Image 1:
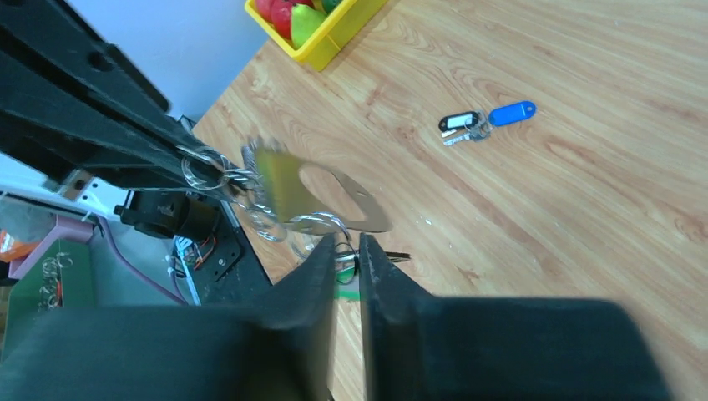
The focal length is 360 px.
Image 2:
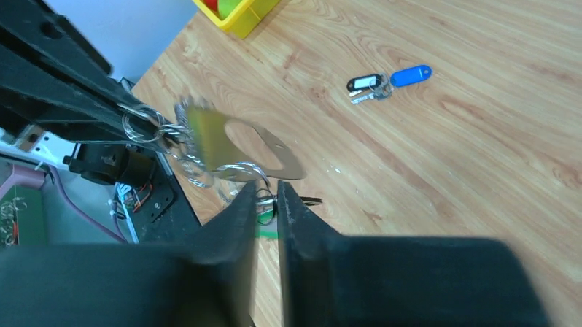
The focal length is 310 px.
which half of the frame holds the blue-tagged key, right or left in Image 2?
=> right
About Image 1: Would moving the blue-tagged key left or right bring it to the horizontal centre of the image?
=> left
